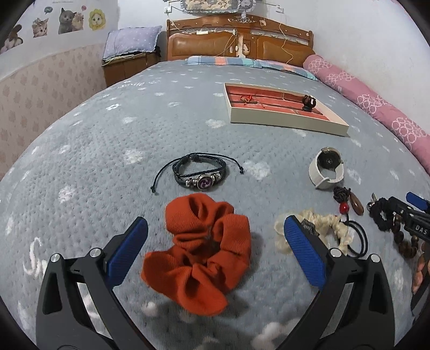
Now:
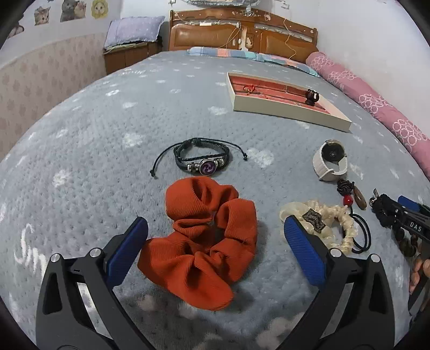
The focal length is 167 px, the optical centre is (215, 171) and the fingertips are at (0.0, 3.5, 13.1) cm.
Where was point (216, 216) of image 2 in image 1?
[212, 231]
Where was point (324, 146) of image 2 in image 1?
[320, 154]
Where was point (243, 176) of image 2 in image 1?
[240, 189]
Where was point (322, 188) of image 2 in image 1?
[318, 197]
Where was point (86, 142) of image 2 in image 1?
[88, 159]
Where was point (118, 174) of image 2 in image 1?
[120, 190]
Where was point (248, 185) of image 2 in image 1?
[244, 199]
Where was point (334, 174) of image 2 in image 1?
[330, 182]
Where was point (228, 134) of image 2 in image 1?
[225, 148]
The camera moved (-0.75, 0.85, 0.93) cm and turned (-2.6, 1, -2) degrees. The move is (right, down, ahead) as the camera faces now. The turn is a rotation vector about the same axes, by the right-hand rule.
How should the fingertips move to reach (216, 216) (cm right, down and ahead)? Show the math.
Match in image 1: (212, 231)
Lens distortion: small
Without the rotation = (212, 231) rotated by (2.6, -1, 2) degrees = (207, 222)
Shift in x = 207 − 216 = -9 px, too small to triangulate
Depth by eye ≈ 11.6 cm
Right of the camera = (x − centre x) × depth / focal length = (216 − 215) × 11.6 / 167 = 0.1 cm
Down from the camera = (y − centre y) × depth / focal length = (216 − 171) × 11.6 / 167 = 3.1 cm
From the fingertips = (right, down, depth) − fingertips = (0.1, 3.1, 11.6) − (0.0, 3.5, 13.1) = (0.1, -0.4, -1.5) cm
Is that point where the fingertips would close? yes
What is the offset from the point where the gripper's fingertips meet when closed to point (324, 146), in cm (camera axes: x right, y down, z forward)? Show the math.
Match in image 1: (320, 154)
Lens distortion: too large to triangulate
Depth by eye ≈ 22.0 cm
Right of the camera ≈ 17.3 cm
Down from the camera ≈ -4.0 cm
From the fingertips = (right, down, depth) − fingertips = (17.3, -4.0, 22.0) − (0.0, 3.5, 13.1) = (17.3, -7.5, 8.9) cm
Is that point where the fingertips would close? no
